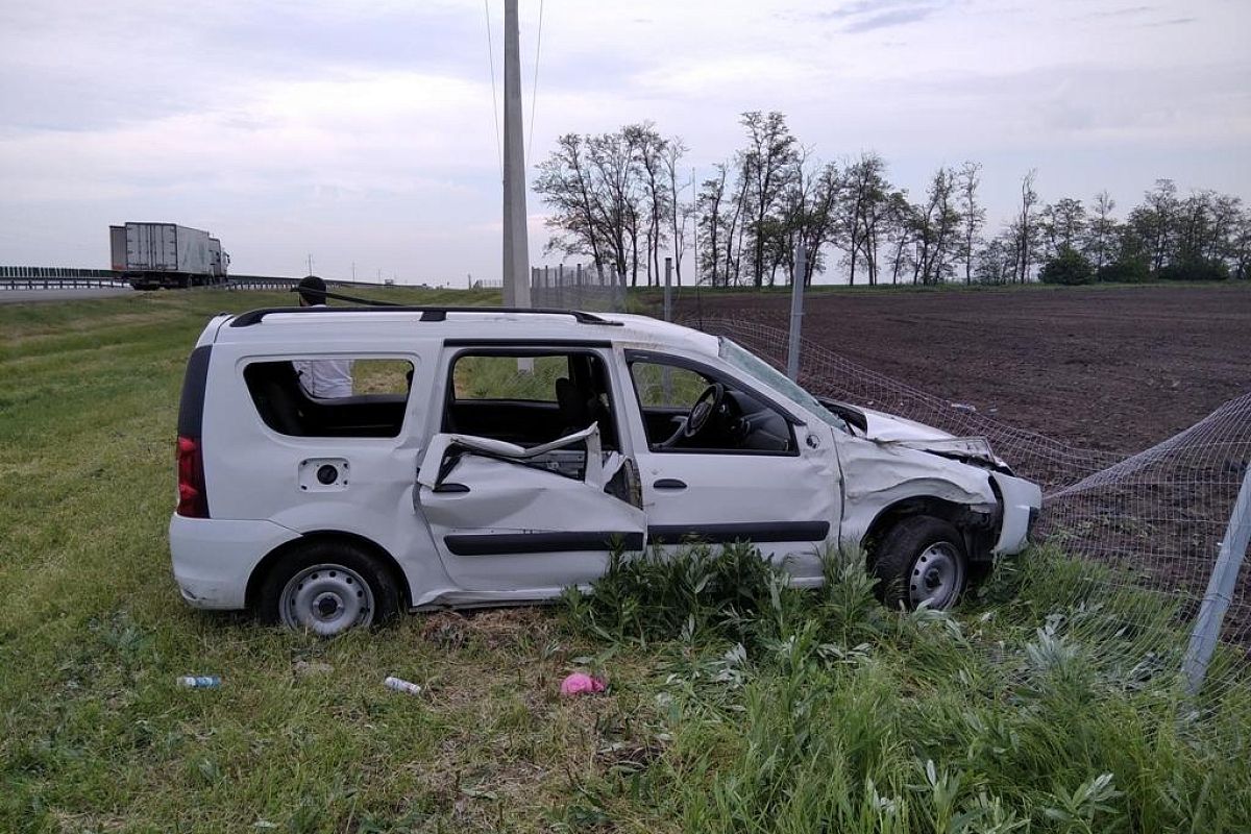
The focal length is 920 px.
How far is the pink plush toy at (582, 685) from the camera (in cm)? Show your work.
Edge pixels: (560, 687), (604, 683)
Physical size ~ 19.1 cm
Size in pixels = sqrt((604 - 560)**2 + (687 - 683)**2) = 44 px
Depth = focal length * physical size / size in pixels = 920 * 19.1 / 44 = 399.4 cm
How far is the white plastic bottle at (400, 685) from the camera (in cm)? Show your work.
Edge pixels: (383, 680), (421, 693)
Physical size ~ 17.0 cm
Size in pixels = sqrt((421 - 383)**2 + (693 - 680)**2) = 40 px
Depth = focal length * physical size / size in pixels = 920 * 17.0 / 40 = 391.0 cm
